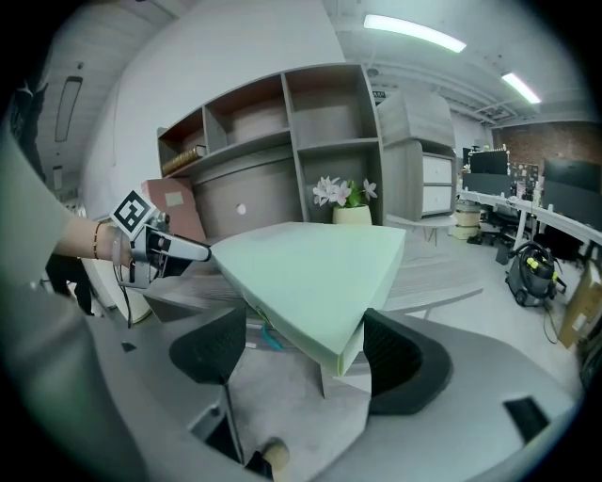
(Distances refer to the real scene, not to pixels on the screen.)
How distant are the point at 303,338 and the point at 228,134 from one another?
0.73 metres

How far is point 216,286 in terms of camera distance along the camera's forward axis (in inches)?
9.88

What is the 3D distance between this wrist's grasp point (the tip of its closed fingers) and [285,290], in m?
0.01

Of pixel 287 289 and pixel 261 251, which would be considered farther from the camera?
pixel 261 251

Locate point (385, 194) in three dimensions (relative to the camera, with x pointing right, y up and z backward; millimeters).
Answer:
(254, 143, -387)

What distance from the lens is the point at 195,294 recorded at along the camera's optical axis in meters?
0.23

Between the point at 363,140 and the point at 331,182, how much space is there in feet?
0.52

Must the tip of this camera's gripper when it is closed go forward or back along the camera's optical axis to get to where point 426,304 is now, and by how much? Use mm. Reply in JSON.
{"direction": "forward", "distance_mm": 30}

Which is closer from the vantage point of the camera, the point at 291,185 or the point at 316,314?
the point at 316,314

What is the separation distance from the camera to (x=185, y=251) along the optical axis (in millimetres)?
186

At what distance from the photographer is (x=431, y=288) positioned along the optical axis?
0.514ft

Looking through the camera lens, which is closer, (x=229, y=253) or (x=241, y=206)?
(x=229, y=253)

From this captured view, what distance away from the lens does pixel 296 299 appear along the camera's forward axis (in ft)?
0.33

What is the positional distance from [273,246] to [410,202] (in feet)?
2.41

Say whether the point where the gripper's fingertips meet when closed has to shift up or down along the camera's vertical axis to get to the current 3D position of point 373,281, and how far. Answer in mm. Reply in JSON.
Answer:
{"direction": "up", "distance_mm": 22}

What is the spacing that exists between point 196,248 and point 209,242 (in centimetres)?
47.0

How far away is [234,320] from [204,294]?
221mm

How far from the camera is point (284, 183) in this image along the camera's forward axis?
1.783 ft

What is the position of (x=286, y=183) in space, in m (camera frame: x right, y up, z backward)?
(-0.061, 0.231, -0.543)

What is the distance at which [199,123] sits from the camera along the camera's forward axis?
0.44m

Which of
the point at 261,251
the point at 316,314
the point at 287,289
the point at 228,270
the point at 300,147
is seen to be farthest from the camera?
the point at 300,147

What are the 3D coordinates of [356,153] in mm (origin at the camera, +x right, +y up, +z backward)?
(203, 321, -457)

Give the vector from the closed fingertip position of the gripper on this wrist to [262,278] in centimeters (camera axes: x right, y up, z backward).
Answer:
(-2.8, 1.9, -1.9)

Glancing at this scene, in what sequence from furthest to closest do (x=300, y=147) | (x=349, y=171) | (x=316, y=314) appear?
(x=349, y=171), (x=300, y=147), (x=316, y=314)

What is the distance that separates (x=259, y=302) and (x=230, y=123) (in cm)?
70.9

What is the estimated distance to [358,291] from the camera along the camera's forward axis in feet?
0.32

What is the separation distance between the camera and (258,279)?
0.409 feet
